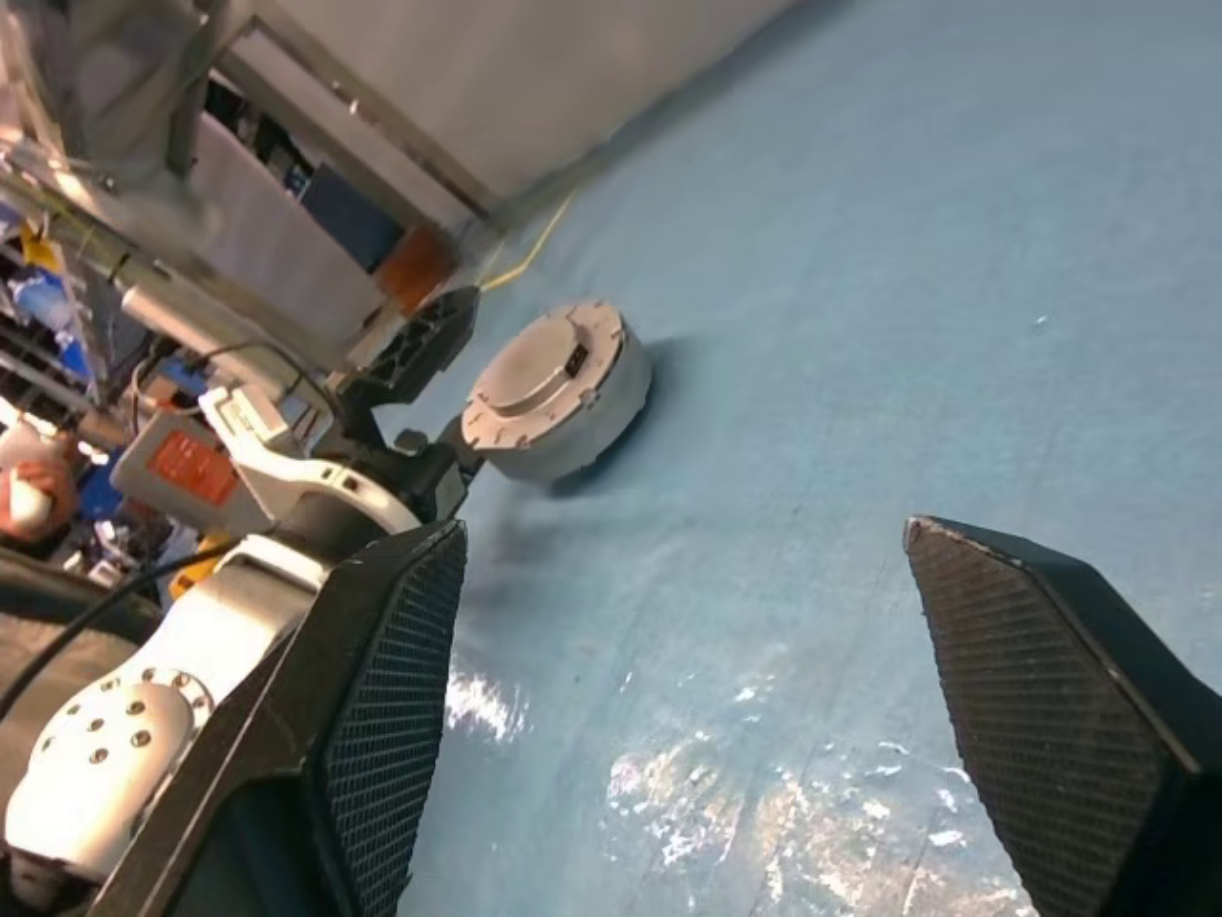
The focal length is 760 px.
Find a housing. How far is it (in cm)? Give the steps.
Location: (558, 392)
Opposite edges: (491, 462), (628, 325)
Size in pixels = √((628 − 491)² + (462 − 325)²) = 194 px
Real size ≈ 9.1 cm
Distance from the camera = focal length × real size ÷ size in pixels = 760 × 9.1 ÷ 194 = 35.6 cm
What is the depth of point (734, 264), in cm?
41.2
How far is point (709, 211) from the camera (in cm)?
48.2
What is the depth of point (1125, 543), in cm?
16.8
